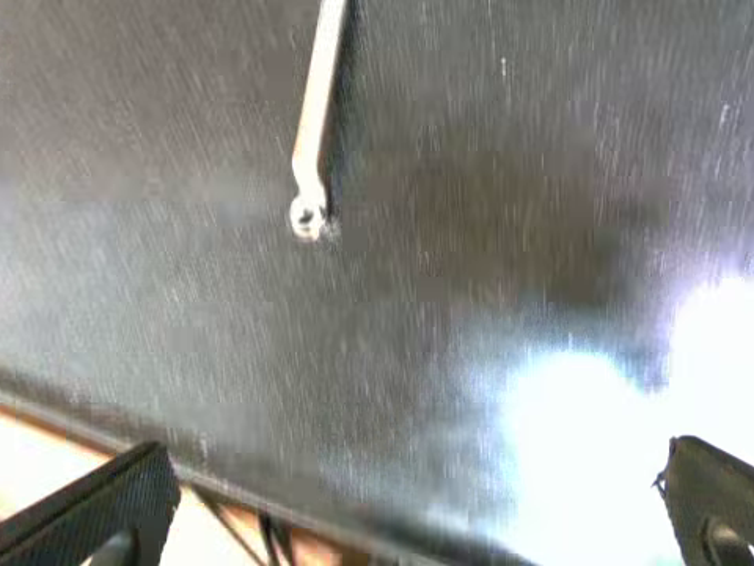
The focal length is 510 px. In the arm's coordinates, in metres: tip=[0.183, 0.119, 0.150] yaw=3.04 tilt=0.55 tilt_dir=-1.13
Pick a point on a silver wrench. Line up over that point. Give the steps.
Silver wrench: at (311, 206)
Spot straight below the gripper: (524, 364)
Offset right in the image ≈ -0.110 m
Offset up in the image ≈ 0.075 m
Image right, in the arm's axes = (cos(yaw), sin(yaw)) = (cos(3.04), sin(3.04)) = (-0.995, 0.101)
Image up, in the arm's axes = (-sin(yaw), cos(yaw)) = (-0.101, -0.995)
Move = offset right × image right + offset up × image up = -0.110 × (-0.995, 0.101) + 0.075 × (-0.101, -0.995) = (0.102, -0.086) m
New position = tip + move = (0.183, 0.119) + (0.102, -0.086) = (0.285, 0.033) m
Distance to move = √(0.102² + (-0.086)²) = 0.133 m
Lined up to begin with (within 0.02 m)? 0.133 ≥ 0.02, so no
